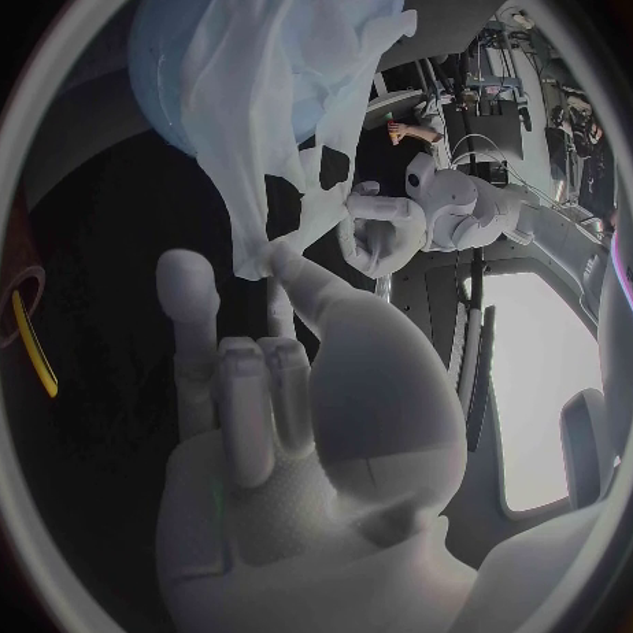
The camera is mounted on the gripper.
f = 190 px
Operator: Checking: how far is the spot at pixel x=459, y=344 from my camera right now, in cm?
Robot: Roughly 47.8 centimeters.
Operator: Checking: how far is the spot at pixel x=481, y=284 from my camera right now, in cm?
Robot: Roughly 48.0 centimeters.
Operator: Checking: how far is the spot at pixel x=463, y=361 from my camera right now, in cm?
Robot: Roughly 45.8 centimeters.
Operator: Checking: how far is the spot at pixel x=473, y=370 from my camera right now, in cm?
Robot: Roughly 42.4 centimeters.
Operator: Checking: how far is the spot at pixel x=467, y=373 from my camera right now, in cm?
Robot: Roughly 43.2 centimeters.
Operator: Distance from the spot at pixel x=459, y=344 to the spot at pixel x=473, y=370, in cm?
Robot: Roughly 8.1 centimeters.
